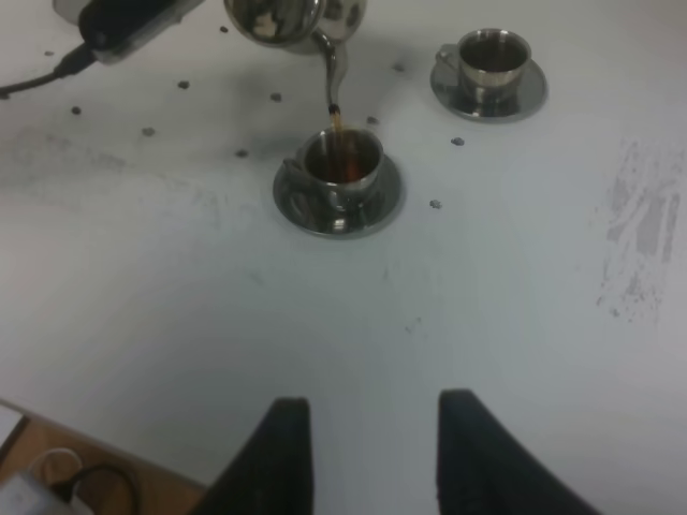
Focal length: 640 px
Find the depth of the spot at pixel (223, 50). (in millimeters)
~592mm
What is the true 3D distance from the spot at pixel (264, 361) to the spot at pixel (457, 40) (millimeters)?
~361mm
what is distance of the spot at pixel (307, 247) to the camera
(in millimeters)
~450mm
